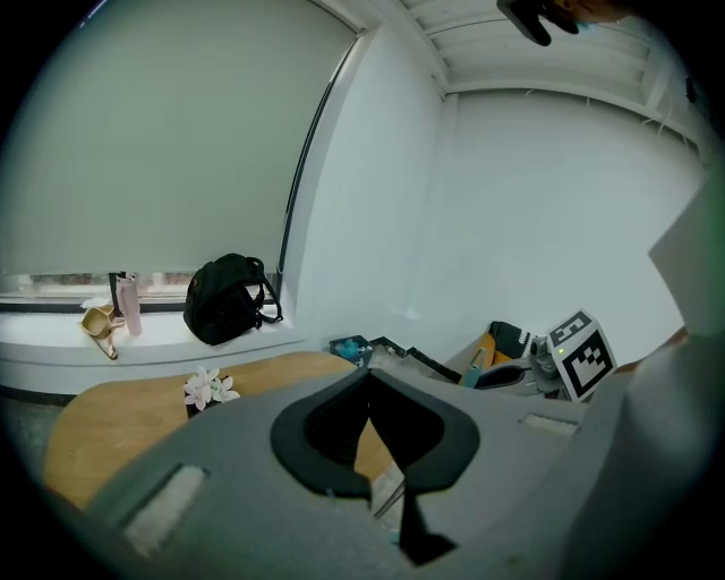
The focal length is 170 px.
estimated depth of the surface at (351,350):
99.0 centimeters
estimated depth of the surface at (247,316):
68.0 centimeters
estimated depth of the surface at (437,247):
138.0 centimeters
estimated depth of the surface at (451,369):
131.9 centimeters
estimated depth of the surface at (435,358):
141.2 centimeters
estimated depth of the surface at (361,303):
121.8 centimeters
